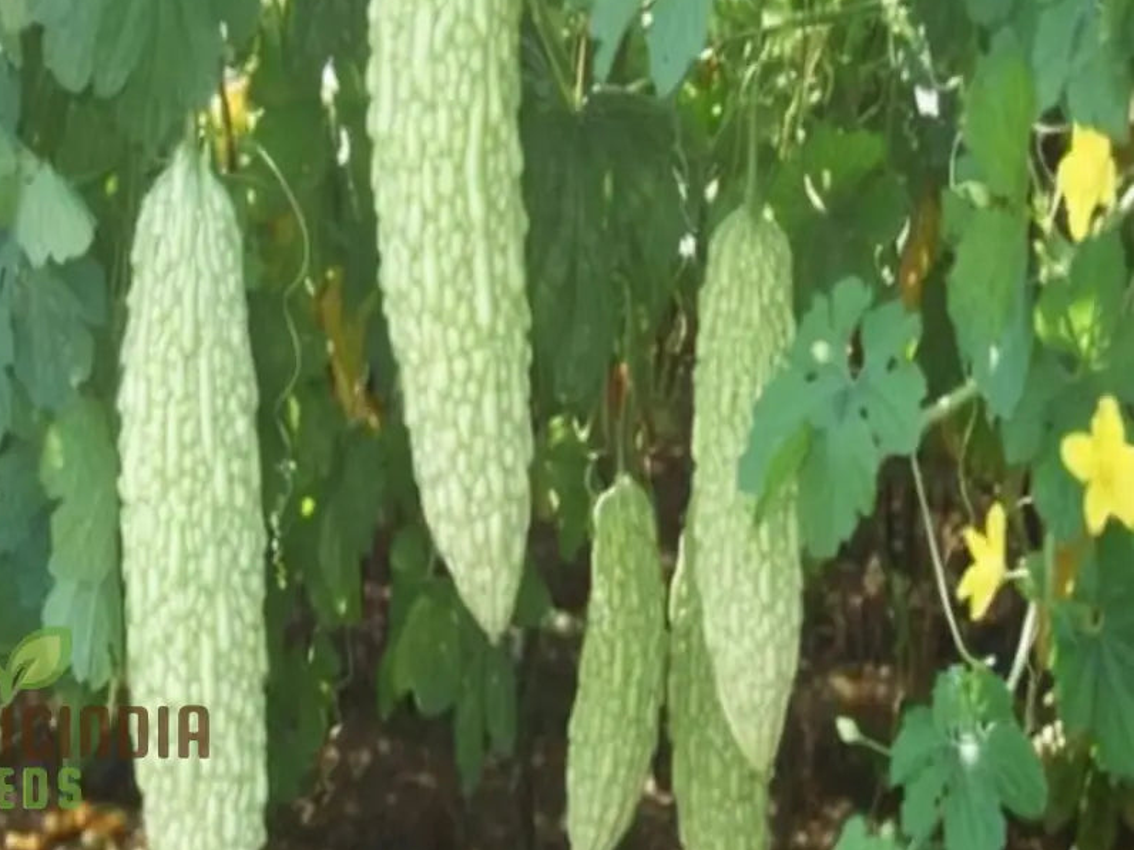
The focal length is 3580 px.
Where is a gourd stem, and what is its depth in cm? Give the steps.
Location: (940, 568)
Endpoints: (912, 454), (972, 668)
Size in the image = √((972 - 912)² + (668 - 454)²) = 222 px
Real size ≈ 8.1 cm
Distance from the camera = focal length · real size / size in the image = 3580 · 8.1 / 222 = 130.6 cm
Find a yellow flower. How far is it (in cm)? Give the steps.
Location: (983, 563)
Endpoints: (973, 620), (996, 503)
Size in the image = √((996 - 973)² + (620 - 503)²) = 119 px
Real size ≈ 4.1 cm
Distance from the camera = focal length · real size / size in the image = 3580 · 4.1 / 119 = 123.3 cm
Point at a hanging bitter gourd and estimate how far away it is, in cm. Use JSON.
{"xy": [453, 150], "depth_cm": 114.7}
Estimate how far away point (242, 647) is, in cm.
123.2
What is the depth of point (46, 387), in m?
1.32
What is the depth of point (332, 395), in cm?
163.6
